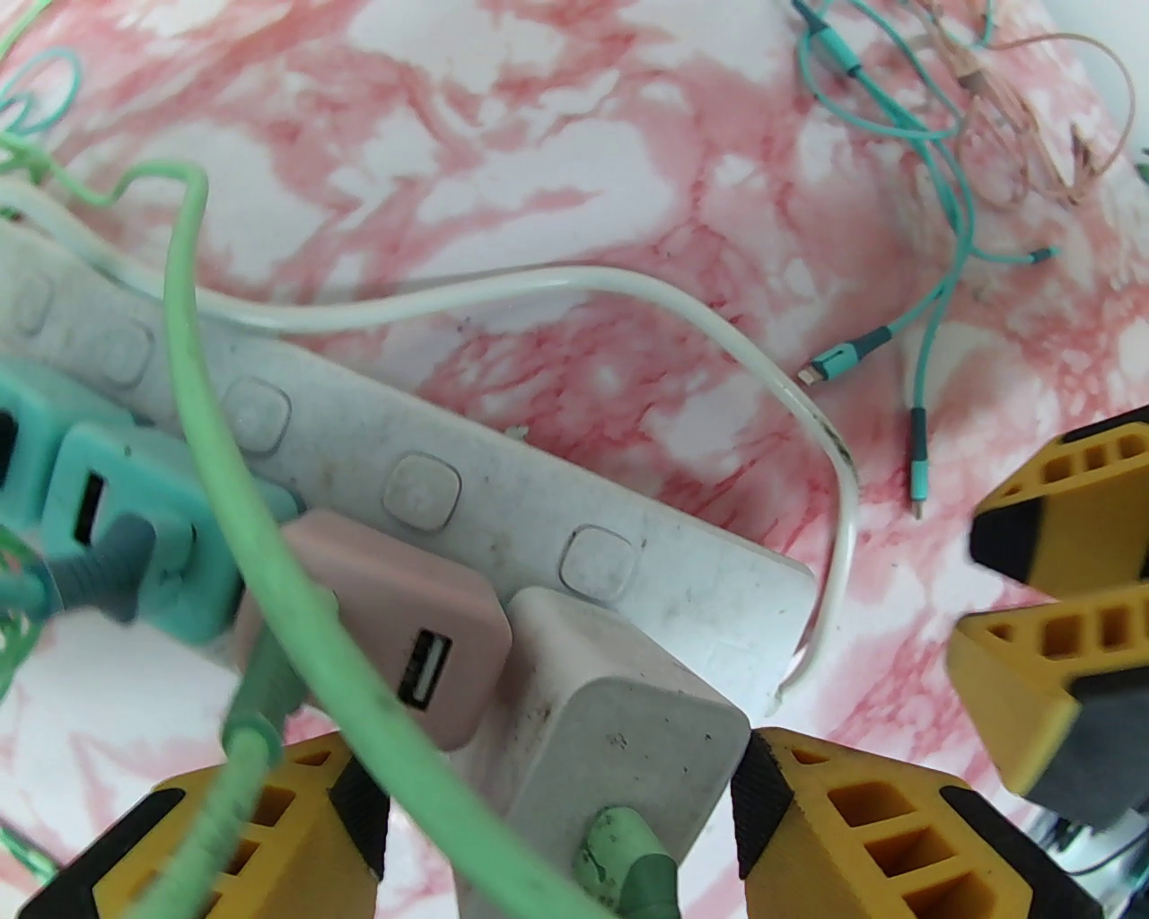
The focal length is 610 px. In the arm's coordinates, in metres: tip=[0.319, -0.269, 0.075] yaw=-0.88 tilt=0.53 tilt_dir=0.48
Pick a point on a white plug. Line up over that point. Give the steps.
White plug: pixel (618, 710)
Going straight down, the gripper lands at: (525, 741)
Offset right in the picture: about 0.010 m
Offset up in the picture: about 0.012 m
Picture right, in the arm's axes = (cos(yaw), sin(yaw)) = (cos(-0.88), sin(-0.88)) = (0.637, -0.771)
Picture up, in the arm's axes = (-sin(yaw), cos(yaw)) = (0.771, 0.637)
Move = offset right * picture right + offset up * picture up = 0.010 * (0.637, -0.771) + 0.012 * (0.771, 0.637) = (0.016, 0.000) m
Target = tip + move = (0.319, -0.269) + (0.016, 0.000) = (0.335, -0.269) m
Length of the move = sqrt(0.016^2 + 0.000^2) = 0.016 m
Lined up to begin with (within 0.02 m)? 0.016 < 0.02, so yes
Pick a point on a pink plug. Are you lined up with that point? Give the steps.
Pink plug: pixel (396, 593)
Going straight down, the gripper lands at: (525, 741)
Offset right in the picture: about -0.019 m
Offset up in the picture: about 0.027 m
Picture right, in the arm's axes = (cos(yaw), sin(yaw)) = (cos(-0.88), sin(-0.88)) = (0.637, -0.771)
Picture up, in the arm's axes = (-sin(yaw), cos(yaw)) = (0.771, 0.637)
Move = offset right * picture right + offset up * picture up = -0.019 * (0.637, -0.771) + 0.027 * (0.771, 0.637) = (0.009, 0.032) m
Target = tip + move = (0.319, -0.269) + (0.009, 0.032) = (0.328, -0.237) m
Length of the move = sqrt(0.009^2 + 0.032^2) = 0.033 m
Lined up (within 0.02 m)? 0.033 >= 0.02, so no
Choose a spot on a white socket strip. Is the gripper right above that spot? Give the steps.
White socket strip: pixel (502, 468)
Going straight down, the gripper lands at: (525, 741)
Offset right in the picture: about 0.000 m
Offset up in the picture: about 0.047 m
Picture right, in the arm's axes = (cos(yaw), sin(yaw)) = (cos(-0.88), sin(-0.88)) = (0.637, -0.771)
Picture up, in the arm's axes = (-sin(yaw), cos(yaw)) = (0.771, 0.637)
Move = offset right * picture right + offset up * picture up = 0.000 * (0.637, -0.771) + 0.047 * (0.771, 0.637) = (0.036, 0.030) m
Target = tip + move = (0.319, -0.269) + (0.036, 0.030) = (0.355, -0.239) m
Length of the move = sqrt(0.036^2 + 0.030^2) = 0.047 m
Lined up (within 0.02 m)? 0.047 >= 0.02, so no
